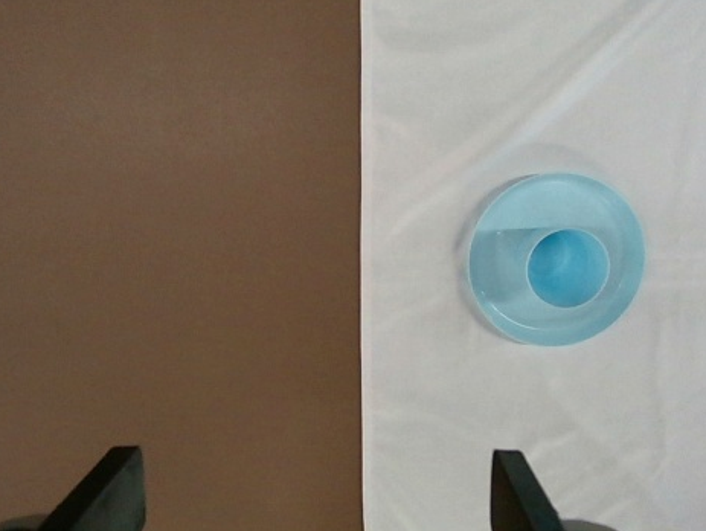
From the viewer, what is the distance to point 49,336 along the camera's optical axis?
658 mm

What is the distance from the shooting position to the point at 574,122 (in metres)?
0.605

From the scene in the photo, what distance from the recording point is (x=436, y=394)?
661mm

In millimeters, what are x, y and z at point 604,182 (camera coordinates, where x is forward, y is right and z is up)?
(616, 263, 87)

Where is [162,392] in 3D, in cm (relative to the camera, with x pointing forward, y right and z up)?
(66.8, -21.5, -14.4)

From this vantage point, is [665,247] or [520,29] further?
[665,247]

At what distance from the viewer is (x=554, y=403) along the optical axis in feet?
2.167

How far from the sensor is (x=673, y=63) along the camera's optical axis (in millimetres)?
592

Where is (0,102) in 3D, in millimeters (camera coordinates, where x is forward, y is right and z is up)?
(612, -369, 170)

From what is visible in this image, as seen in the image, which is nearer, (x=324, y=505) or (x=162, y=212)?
(x=162, y=212)

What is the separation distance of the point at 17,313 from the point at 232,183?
0.933 feet

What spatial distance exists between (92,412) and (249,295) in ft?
0.759

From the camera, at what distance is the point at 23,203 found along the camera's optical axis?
0.631 m

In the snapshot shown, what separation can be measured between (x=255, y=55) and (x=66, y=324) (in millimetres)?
359

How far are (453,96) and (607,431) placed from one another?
409 mm

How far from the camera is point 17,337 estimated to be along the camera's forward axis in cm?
65.9

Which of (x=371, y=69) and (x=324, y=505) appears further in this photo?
(x=324, y=505)

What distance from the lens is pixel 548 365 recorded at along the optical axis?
652 millimetres

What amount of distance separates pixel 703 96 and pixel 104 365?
702 mm

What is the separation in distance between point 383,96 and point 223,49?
0.170 metres

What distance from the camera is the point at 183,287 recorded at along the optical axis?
644mm
